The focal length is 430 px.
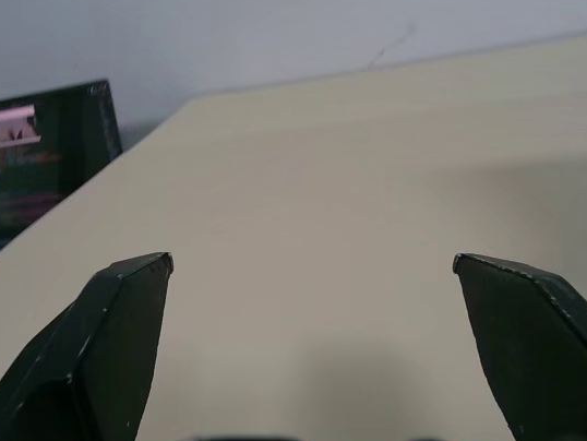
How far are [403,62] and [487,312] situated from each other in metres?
0.647

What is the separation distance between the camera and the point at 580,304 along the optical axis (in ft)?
0.232

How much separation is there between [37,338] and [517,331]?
81 millimetres

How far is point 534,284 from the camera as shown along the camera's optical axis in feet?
0.248

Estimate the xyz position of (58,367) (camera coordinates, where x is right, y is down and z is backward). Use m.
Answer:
(-0.033, 0.020, -0.058)

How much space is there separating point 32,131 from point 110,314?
29.20 inches

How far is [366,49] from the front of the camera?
667mm

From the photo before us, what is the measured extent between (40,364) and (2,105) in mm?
776

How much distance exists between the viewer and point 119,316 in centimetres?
7.1

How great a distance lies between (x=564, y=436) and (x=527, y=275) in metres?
0.026

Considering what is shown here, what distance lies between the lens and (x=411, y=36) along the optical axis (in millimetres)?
651

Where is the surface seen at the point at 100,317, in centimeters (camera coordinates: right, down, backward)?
(-3.0, 1.5, -6.6)

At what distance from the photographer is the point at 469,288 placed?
0.099 metres

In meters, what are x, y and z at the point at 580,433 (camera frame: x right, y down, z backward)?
(0.043, 0.032, -0.064)

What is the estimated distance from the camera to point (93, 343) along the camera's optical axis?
0.062 metres

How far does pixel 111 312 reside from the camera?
6.8cm

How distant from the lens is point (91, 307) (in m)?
0.067
